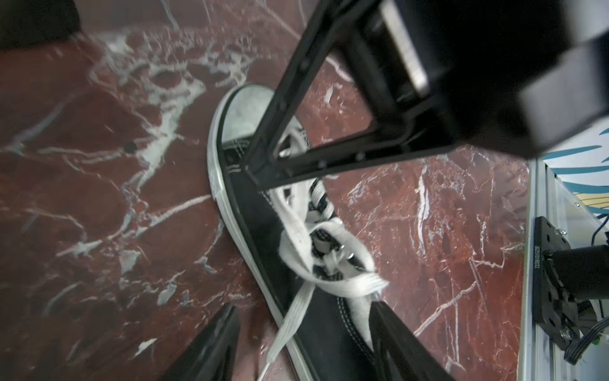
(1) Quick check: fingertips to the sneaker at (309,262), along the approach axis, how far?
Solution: 26 mm or so.
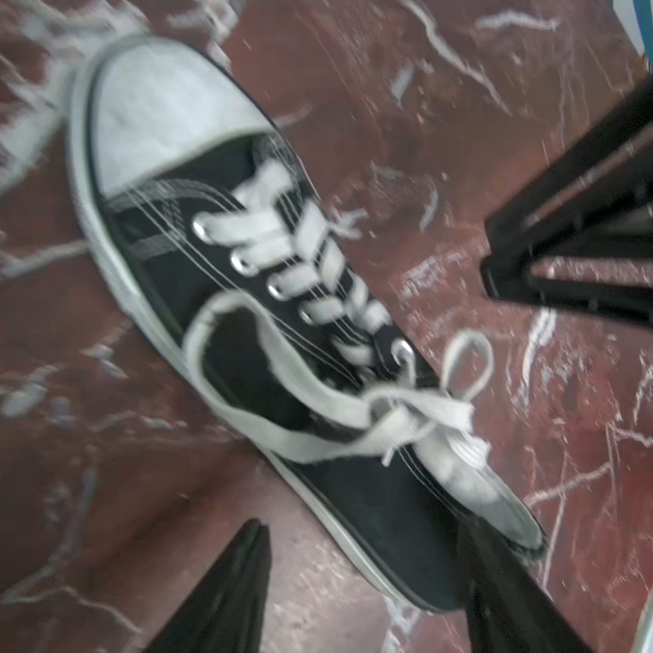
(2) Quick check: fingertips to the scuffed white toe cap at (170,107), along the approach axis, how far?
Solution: 92 mm or so.
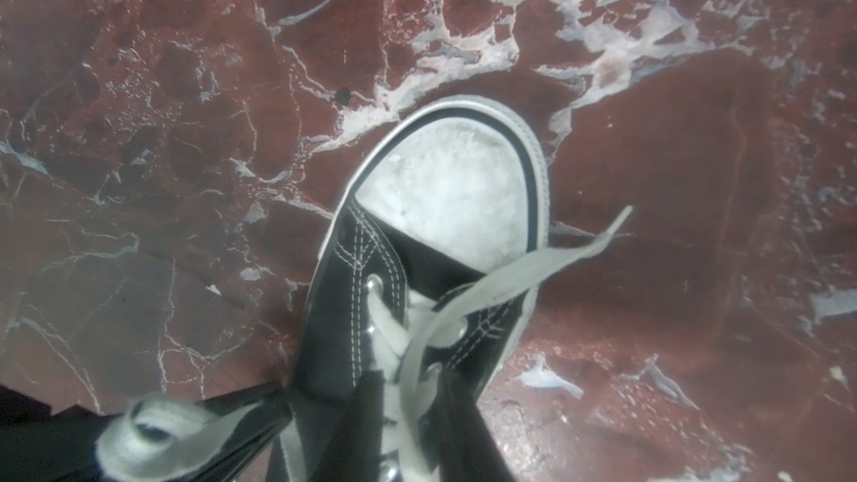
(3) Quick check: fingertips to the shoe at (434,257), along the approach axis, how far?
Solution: 33 mm or so.
